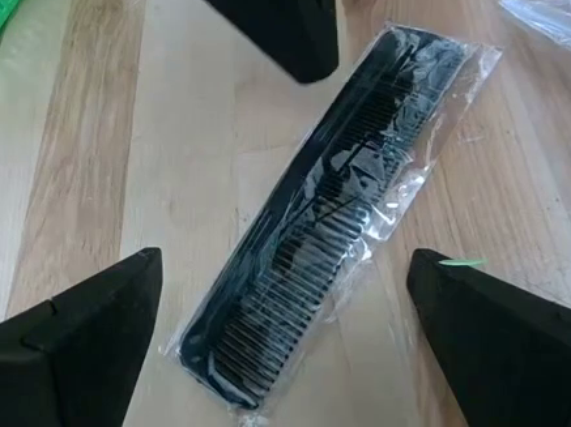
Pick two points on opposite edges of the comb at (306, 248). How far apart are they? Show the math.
Actual size ~ 13.0 cm
Opposite edges: (212, 391), (448, 38)
Size in the image = sqrt((448 - 212)**2 + (391 - 38)**2) = 425 px
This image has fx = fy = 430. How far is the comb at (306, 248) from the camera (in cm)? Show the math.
Distance = focal length * actual size / size in the image = 430 * 13.0 / 425 = 13.2 cm
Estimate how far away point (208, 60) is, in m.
0.169
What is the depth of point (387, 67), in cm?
14.0
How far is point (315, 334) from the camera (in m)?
0.113
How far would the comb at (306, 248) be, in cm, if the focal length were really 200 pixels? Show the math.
Distance = focal length * actual size / size in the image = 200 * 13.0 / 425 = 6.1 cm
